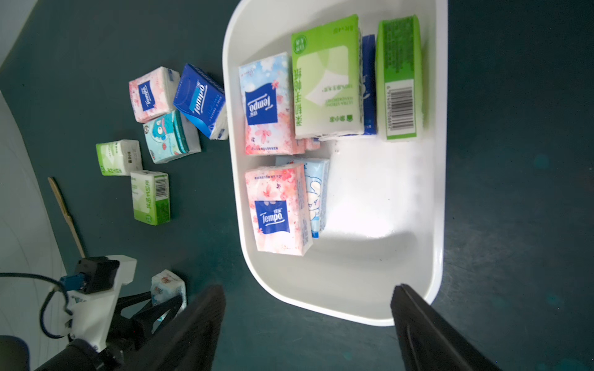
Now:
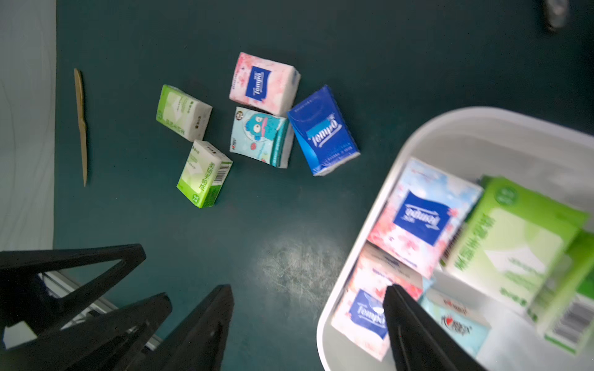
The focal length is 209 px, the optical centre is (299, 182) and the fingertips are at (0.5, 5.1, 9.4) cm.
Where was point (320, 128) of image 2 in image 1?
[195, 98]
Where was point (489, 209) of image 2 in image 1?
[295, 63]
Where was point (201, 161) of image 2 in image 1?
[139, 184]
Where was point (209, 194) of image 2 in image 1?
[158, 209]
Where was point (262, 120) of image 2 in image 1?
[161, 122]
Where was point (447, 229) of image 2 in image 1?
[278, 101]
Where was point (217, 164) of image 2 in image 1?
[151, 180]
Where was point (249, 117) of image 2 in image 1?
[152, 126]
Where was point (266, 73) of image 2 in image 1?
[147, 84]
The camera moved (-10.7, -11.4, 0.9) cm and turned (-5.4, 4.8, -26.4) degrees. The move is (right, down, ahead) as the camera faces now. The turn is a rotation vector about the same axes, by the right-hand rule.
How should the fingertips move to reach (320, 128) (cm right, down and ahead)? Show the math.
Same point in image 1: (195, 98)
Lens distortion: small
Corrected for the turn = (195, 98) rotated by (5.4, -4.8, 26.4) degrees = (225, 25)
Parallax in y = 25 - 128 = -103 px
Pixels from centre = 25 - 182 = -157 px
Depth = (focal length * move down - pixels from centre * move ahead) / parallax = (209 * (-11.4) - (-157) * 0.9) / (-103) = (-2382.6 - (-141.3)) / (-103) = -2241.3 / (-103) = 21.8 cm
Right of the camera ~ 2.1 cm
Down from the camera ~ -5.2 cm
Offset = (right, down, depth) - fingertips = (2.1, -5.2, 21.8) - (0.5, 5.1, 9.4) = (1.6, -10.3, 12.4) cm
Would the fingertips close on that exact spot? no
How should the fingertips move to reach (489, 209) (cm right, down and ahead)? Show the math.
Same point in image 1: (295, 63)
Lens distortion: small
Corrected for the turn = (295, 63) rotated by (5.4, -4.8, 26.4) degrees = (338, 44)
Parallax in y = 44 - 209 = -165 px
Pixels from centre = 44 - 182 = -138 px
Depth = (focal length * move down - pixels from centre * move ahead) / parallax = (209 * (-11.4) - (-138) * 0.9) / (-165) = (-2382.6 - (-124.2)) / (-165) = -2258.4 / (-165) = 13.7 cm
Right of the camera ~ 12.5 cm
Down from the camera ~ 1.6 cm
Offset = (right, down, depth) - fingertips = (12.5, 1.6, 13.7) - (0.5, 5.1, 9.4) = (12.0, -3.5, 4.3) cm
Would the fingertips close on that exact spot? no
